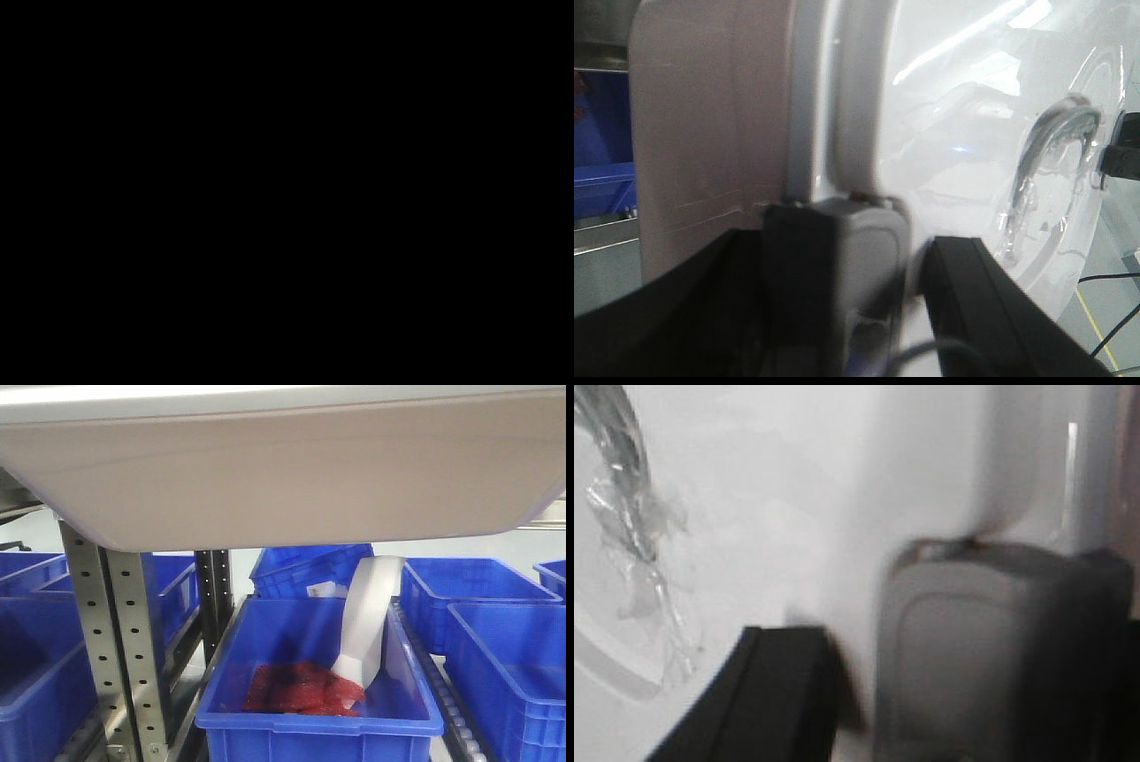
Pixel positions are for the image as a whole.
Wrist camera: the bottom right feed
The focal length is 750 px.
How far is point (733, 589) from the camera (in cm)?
13.6
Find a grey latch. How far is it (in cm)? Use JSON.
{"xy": [986, 662], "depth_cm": 8.5}
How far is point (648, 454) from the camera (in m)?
0.139
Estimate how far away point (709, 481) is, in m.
0.130
